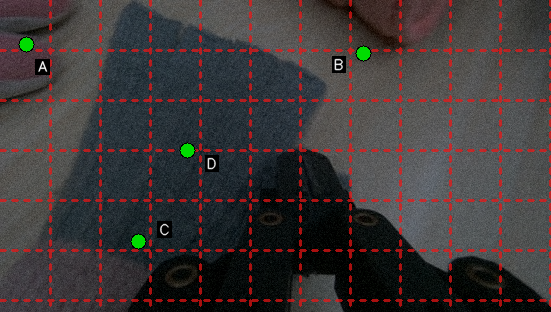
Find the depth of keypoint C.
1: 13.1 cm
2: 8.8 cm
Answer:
2
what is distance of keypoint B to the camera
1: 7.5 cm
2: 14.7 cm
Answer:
2
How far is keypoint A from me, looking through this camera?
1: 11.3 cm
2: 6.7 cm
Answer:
1
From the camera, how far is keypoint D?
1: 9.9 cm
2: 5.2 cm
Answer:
1
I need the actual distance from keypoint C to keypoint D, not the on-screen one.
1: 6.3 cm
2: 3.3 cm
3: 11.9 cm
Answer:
2
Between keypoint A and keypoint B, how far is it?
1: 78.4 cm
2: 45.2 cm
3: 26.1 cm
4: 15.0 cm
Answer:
4
